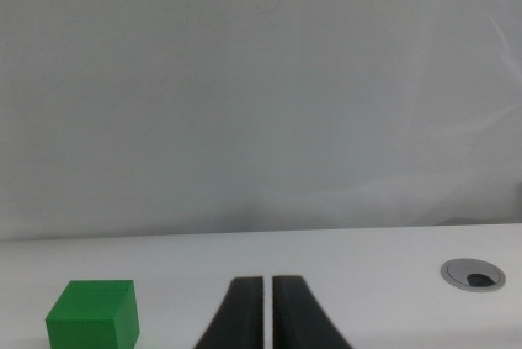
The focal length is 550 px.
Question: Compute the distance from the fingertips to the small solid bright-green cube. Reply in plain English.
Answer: The small solid bright-green cube is 11.9 inches away.

